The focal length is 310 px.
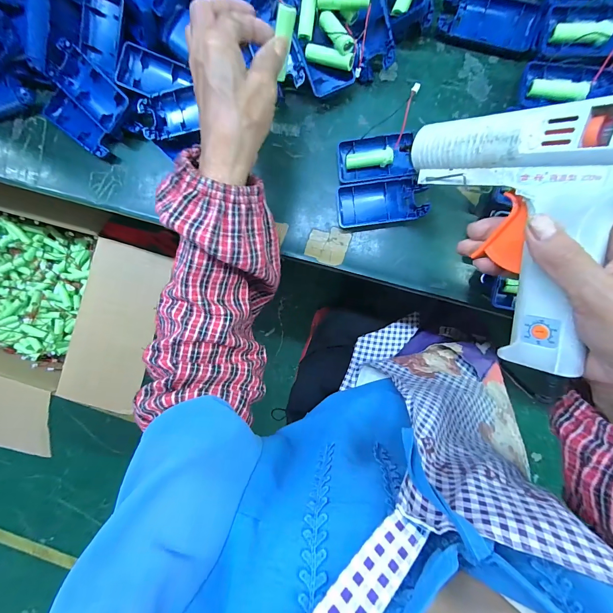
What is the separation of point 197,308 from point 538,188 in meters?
0.262

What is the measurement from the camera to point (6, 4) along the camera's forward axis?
1.013 feet

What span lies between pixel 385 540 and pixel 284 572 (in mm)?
57

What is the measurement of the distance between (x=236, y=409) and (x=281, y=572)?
120 mm

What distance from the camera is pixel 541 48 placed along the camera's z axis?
11.70 inches

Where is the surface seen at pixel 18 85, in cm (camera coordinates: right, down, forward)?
(-31.2, -24.0, 33.6)

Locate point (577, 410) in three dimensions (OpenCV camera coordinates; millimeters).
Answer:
(193, 74, 220)

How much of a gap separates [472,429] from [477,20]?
431 mm

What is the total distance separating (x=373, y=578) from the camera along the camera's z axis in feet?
0.521

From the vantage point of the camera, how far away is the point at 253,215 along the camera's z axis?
24.4 cm

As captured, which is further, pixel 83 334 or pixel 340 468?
pixel 83 334

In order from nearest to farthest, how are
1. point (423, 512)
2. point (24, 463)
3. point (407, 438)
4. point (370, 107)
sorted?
point (423, 512) → point (407, 438) → point (370, 107) → point (24, 463)

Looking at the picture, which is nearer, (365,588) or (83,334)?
(365,588)

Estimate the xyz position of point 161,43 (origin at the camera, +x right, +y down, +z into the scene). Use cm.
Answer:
(-15.0, -27.2, 32.0)

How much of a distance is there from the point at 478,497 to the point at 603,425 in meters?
0.093

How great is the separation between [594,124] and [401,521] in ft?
0.820

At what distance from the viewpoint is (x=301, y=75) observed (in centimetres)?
30.8

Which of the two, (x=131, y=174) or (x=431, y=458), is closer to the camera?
(x=431, y=458)

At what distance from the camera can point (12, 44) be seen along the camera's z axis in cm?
31.5

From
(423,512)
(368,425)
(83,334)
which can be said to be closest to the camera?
(423,512)

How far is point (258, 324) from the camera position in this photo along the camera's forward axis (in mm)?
1057

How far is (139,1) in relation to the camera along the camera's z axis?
0.969ft

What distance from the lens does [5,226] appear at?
0.578 meters
